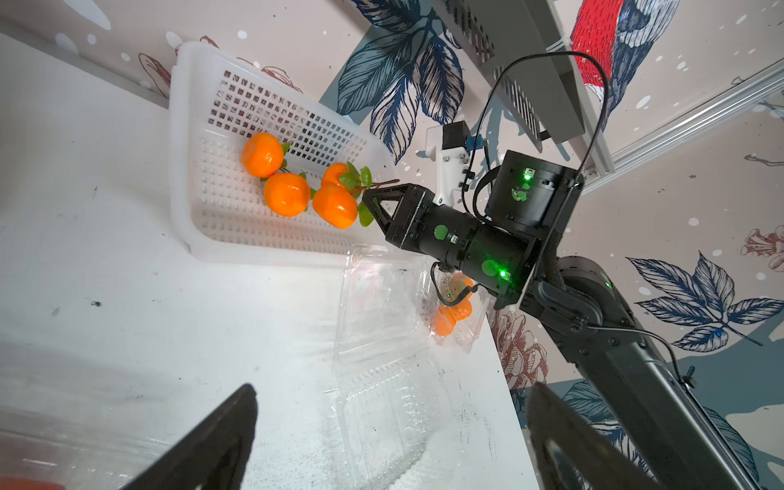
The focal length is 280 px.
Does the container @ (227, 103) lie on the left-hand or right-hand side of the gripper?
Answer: Looks like left.
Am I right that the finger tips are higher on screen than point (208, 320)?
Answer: No.
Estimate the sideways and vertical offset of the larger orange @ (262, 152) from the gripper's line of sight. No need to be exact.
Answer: 0.18 meters to the left and 0.02 meters up.
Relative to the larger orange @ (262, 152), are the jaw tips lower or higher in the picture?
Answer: The jaw tips are lower in the picture.
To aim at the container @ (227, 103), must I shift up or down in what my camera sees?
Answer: It has to go up to point at the container @ (227, 103).
